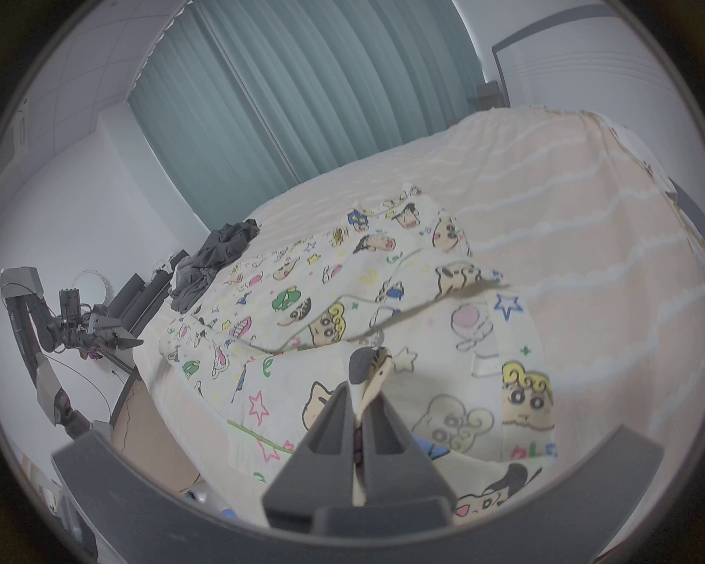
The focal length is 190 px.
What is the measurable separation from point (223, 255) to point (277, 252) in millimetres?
309

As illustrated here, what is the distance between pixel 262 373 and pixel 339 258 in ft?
0.641

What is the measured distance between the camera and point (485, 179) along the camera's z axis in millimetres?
258

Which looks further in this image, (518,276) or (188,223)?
(188,223)

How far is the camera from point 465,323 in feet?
0.450

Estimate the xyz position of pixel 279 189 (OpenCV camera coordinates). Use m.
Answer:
(-0.708, -0.910, 1.694)

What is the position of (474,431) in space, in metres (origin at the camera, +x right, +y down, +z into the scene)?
(0.073, 0.088, 0.082)

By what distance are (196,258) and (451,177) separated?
0.837 meters

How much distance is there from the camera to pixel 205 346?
0.855 feet

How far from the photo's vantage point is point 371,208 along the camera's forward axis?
1.222 ft

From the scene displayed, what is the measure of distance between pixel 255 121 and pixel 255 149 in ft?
0.837

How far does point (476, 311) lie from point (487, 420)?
0.084m

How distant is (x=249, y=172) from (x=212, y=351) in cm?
198.5

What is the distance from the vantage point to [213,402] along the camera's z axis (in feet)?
0.577

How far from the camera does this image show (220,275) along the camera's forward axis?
551 mm

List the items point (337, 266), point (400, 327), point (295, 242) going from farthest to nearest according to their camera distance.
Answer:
point (295, 242) > point (337, 266) > point (400, 327)

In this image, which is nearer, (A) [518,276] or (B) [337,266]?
(A) [518,276]

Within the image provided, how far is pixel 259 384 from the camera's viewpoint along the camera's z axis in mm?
129

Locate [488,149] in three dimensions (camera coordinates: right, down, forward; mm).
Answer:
(288, -279, 295)

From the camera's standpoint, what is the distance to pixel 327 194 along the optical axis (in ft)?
2.180

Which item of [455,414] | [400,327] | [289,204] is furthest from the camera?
[289,204]

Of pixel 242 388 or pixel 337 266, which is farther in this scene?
pixel 337 266

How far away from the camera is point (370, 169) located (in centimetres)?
71.2
